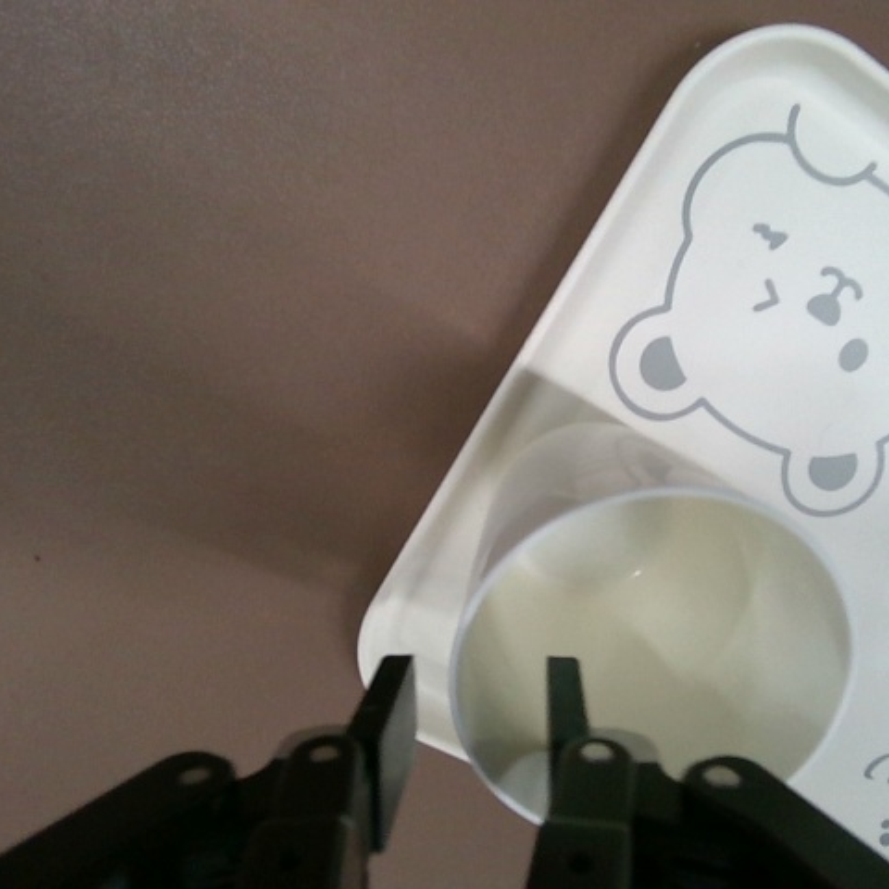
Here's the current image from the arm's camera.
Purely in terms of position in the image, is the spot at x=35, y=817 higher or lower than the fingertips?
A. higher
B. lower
B
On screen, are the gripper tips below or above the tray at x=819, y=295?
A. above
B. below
B
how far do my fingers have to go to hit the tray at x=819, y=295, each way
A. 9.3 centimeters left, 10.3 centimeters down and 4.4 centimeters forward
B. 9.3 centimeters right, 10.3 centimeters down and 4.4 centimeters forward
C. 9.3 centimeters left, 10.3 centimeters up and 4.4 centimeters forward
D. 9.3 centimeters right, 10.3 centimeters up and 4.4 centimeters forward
D
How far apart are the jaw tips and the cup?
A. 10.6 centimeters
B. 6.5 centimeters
B
